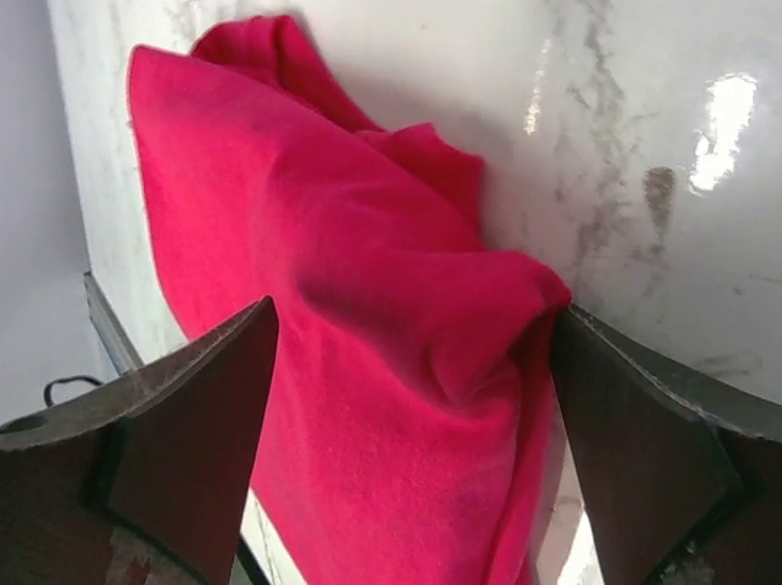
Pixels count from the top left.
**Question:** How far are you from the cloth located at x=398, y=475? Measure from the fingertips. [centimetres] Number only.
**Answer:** 4.9

